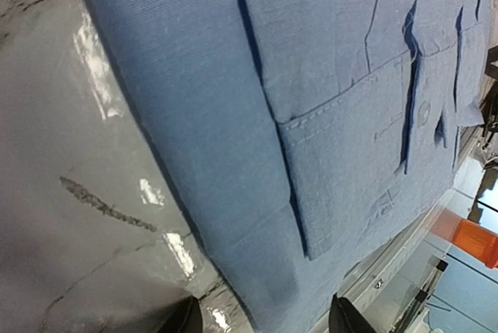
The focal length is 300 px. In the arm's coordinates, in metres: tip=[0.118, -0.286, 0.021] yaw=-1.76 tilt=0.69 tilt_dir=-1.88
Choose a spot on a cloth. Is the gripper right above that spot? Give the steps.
Cloth: pixel (299, 69)
Where the gripper would land: (251, 300)
Offset right in the picture ~ 0.019 m
Offset up in the picture ~ 0.075 m
Picture right, in the arm's axes = (cos(yaw), sin(yaw)) = (cos(-1.76), sin(-1.76)) = (-0.188, -0.982)
Picture up, in the arm's axes = (-sin(yaw), cos(yaw)) = (0.982, -0.188)
Move = offset right * picture right + offset up * picture up = 0.019 * (-0.188, -0.982) + 0.075 * (0.982, -0.188) = (0.070, -0.033) m
New position = tip + move = (0.118, -0.286) + (0.070, -0.033) = (0.188, -0.319) m
Length of the move = sqrt(0.070**2 + (-0.033)**2) = 0.077 m
Lined up (within 0.02 m)? 0.077 >= 0.02, so no
